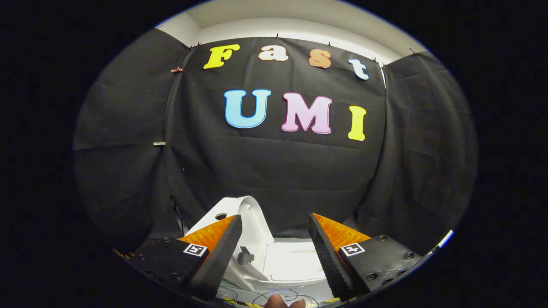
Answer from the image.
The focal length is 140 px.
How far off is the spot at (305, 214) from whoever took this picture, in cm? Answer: 109.4 cm
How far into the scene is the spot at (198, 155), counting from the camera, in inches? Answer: 37.5 in
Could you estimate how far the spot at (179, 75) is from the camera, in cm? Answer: 79.0 cm
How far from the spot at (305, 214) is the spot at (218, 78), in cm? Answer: 146.5 cm
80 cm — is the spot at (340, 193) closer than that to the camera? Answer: no
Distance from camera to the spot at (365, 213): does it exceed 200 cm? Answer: no
